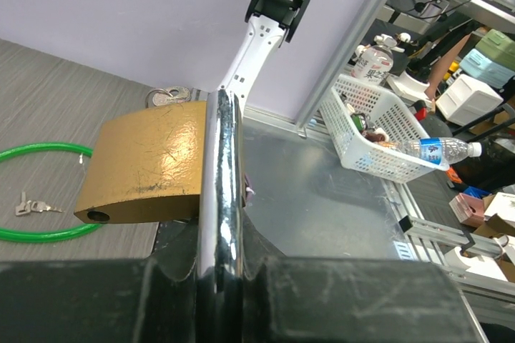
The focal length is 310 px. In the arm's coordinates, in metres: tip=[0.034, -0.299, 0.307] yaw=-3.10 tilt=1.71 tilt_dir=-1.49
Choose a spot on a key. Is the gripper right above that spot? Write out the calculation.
Key: pixel (23, 209)
Where the gripper would land: below the image
Gap right in the image ≈ -0.198 m
Gap up in the image ≈ 0.181 m
Image right, in the arm's axes = (cos(yaw), sin(yaw)) = (cos(-3.10), sin(-3.10)) = (-0.999, -0.042)
Image up, in the arm's axes = (-sin(yaw), cos(yaw)) = (0.042, -0.999)
Move = gap right * image right + gap up * image up = -0.198 * (-0.999, -0.042) + 0.181 * (0.042, -0.999) = (0.205, -0.173) m
Goal = tip + move = (0.034, -0.299) + (0.205, -0.173) = (0.239, -0.472) m
Distance to move = sqrt(0.205^2 + (-0.173)^2) = 0.268 m
Lined up (within 0.02 m)? 0.268 >= 0.02, so no
